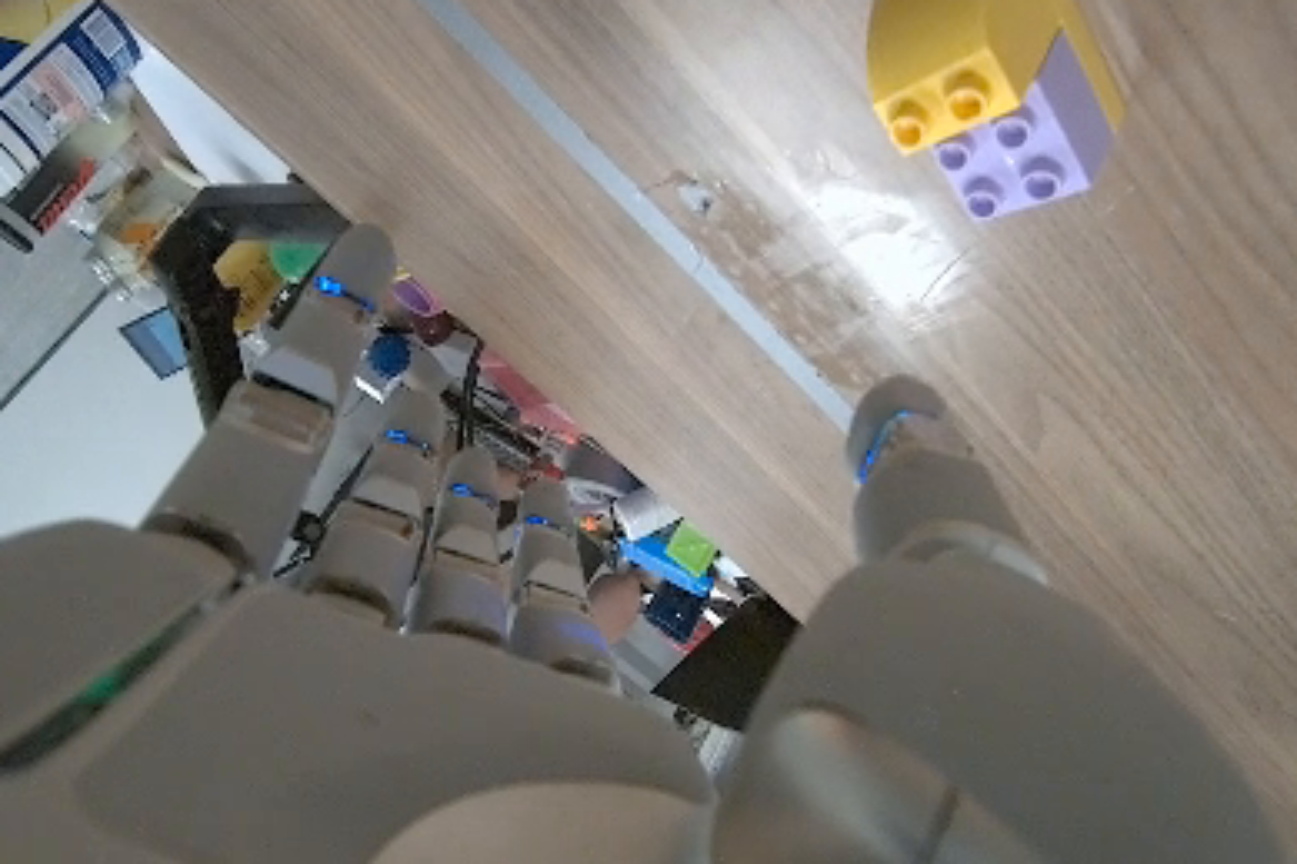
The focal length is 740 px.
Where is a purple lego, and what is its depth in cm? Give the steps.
Location: (1025, 161)
Edges: (1007, 113), (1079, 192)
Size in the image = sqrt((1079 - 1007)^2 + (192 - 113)^2) = 107 px
Real size ≈ 2.7 cm
Depth = focal length * real size / size in the image = 740 * 2.7 / 107 = 18.7 cm
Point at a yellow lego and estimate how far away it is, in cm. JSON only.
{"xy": [971, 5], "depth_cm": 15.9}
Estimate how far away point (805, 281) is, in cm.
31.3
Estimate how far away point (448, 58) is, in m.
0.326
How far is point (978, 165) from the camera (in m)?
0.188
